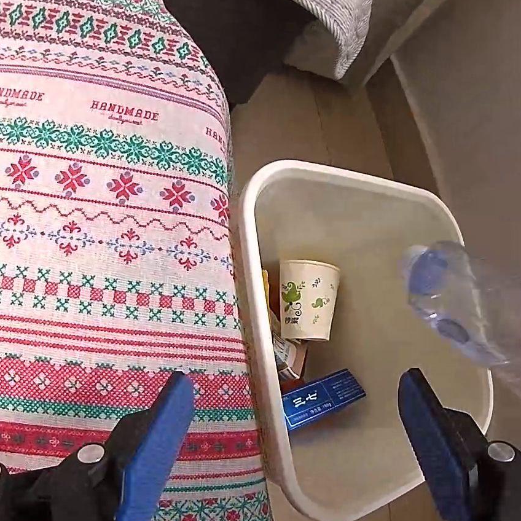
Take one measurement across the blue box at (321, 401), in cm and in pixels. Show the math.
True size ≈ 4.0 cm
Opposite edges: (312, 380), (328, 414)
Apparent size = √((328 − 312)² + (414 − 380)²) = 38 px
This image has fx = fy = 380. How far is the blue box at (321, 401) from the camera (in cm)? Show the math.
Depth = focal length × true size ÷ apparent size = 380 × 4.0 ÷ 38 = 40.0 cm
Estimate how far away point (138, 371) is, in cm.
15.9
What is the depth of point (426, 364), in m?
0.36
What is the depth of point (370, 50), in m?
0.56
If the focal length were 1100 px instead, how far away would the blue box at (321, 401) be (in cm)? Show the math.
Depth = focal length × true size ÷ apparent size = 1100 × 4.0 ÷ 38 = 115.8 cm
